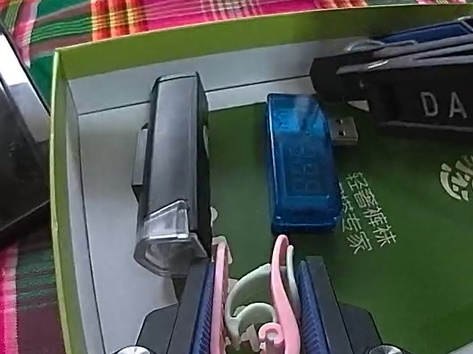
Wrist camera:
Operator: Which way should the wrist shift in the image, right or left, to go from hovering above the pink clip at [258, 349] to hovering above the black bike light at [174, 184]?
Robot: left
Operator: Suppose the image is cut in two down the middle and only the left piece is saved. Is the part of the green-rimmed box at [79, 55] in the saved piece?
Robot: yes
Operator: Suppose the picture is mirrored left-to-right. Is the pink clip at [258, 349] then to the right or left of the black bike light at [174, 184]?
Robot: left
